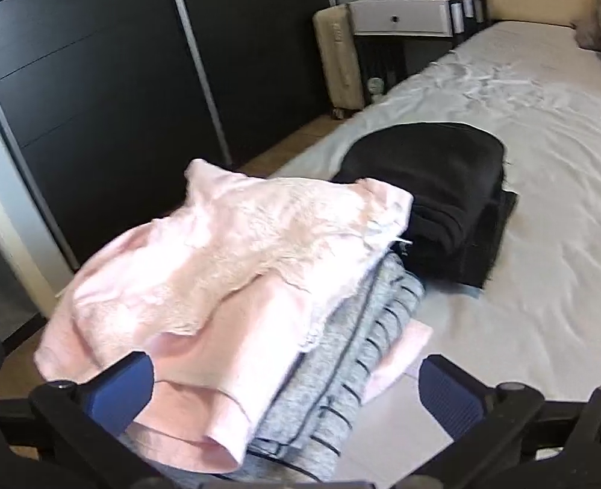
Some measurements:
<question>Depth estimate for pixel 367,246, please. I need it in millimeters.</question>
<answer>386</answer>
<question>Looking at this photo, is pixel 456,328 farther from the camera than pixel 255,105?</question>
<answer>nope</answer>
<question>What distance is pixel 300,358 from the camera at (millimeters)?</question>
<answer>322</answer>
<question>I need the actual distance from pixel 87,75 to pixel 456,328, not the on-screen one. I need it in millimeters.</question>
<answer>1422</answer>
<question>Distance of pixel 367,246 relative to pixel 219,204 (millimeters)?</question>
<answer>148</answer>
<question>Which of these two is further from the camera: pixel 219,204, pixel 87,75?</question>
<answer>pixel 87,75</answer>
